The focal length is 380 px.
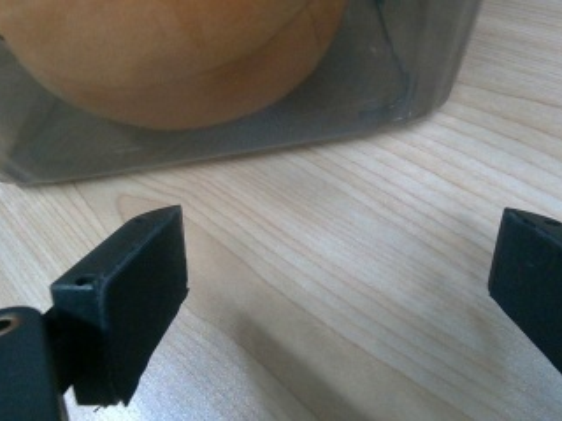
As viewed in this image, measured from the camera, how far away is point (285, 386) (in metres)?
0.103

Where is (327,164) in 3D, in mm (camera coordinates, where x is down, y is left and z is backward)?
(-17, -18, -143)

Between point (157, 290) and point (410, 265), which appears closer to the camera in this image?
point (157, 290)

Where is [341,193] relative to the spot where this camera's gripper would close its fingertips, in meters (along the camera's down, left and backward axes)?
(-0.014, -0.007, -0.022)

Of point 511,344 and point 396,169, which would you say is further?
point 396,169

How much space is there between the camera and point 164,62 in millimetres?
106

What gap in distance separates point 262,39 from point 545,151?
103mm

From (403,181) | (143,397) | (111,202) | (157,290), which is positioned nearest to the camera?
(157,290)

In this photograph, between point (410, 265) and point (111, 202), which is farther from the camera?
point (111, 202)

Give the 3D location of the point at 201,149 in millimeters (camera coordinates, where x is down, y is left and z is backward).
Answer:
(-23, 30, -147)

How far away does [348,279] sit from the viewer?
0.116 metres

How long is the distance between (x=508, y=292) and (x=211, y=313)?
82 millimetres

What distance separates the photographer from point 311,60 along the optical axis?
0.114 metres

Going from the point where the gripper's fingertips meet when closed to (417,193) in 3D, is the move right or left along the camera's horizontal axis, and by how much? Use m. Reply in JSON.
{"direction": "right", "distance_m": 0.032}

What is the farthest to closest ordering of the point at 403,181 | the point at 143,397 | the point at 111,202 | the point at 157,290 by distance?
the point at 111,202 > the point at 403,181 > the point at 143,397 > the point at 157,290

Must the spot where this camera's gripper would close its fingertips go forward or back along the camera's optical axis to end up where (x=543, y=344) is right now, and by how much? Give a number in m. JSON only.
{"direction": "back", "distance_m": 0.040}

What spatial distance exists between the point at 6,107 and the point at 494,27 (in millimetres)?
196

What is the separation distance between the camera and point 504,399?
0.299 feet

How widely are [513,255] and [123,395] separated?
80 mm

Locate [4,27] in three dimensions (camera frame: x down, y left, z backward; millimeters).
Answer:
(-47, 71, -100)

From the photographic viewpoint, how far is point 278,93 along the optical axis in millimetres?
124

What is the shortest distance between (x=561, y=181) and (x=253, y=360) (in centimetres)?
11.3

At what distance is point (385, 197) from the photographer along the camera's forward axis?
13.0 centimetres

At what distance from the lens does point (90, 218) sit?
0.498 feet

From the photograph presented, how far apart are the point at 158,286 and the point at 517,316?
76 millimetres

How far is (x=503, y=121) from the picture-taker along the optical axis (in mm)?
138

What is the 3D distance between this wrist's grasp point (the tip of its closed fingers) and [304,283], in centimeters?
1.7
